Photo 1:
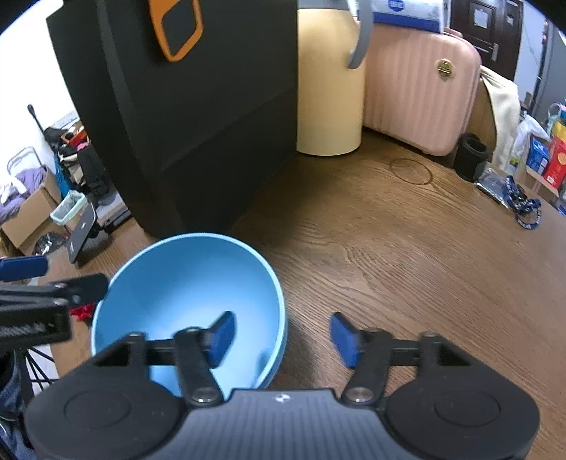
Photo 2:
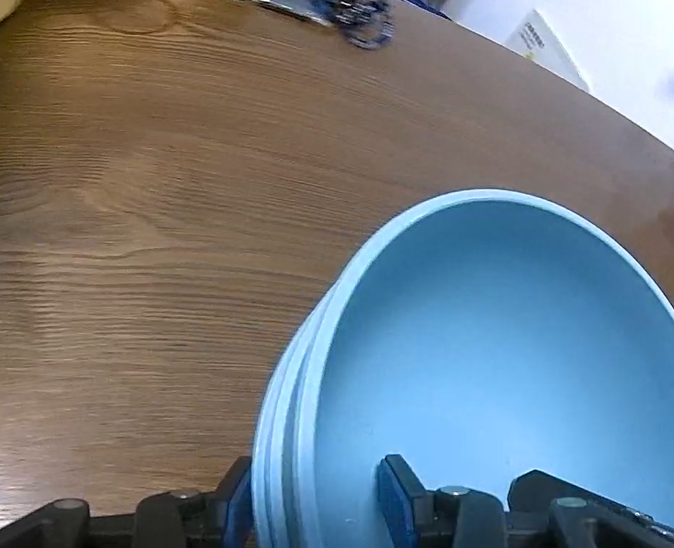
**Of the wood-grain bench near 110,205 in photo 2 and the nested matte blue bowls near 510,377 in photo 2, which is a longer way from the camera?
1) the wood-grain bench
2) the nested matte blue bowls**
1

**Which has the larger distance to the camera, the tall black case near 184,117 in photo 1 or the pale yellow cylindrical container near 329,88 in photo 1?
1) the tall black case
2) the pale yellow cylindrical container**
2

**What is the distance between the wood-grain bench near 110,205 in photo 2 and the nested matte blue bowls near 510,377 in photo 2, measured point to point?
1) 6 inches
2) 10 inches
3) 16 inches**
2

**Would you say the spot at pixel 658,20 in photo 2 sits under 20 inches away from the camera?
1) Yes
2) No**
2

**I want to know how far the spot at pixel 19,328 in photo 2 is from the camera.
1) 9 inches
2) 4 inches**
1

